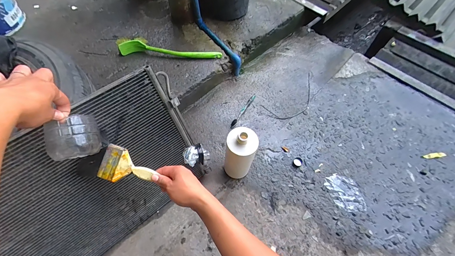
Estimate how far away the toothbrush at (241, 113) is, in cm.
82.4
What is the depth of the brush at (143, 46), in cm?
82.5
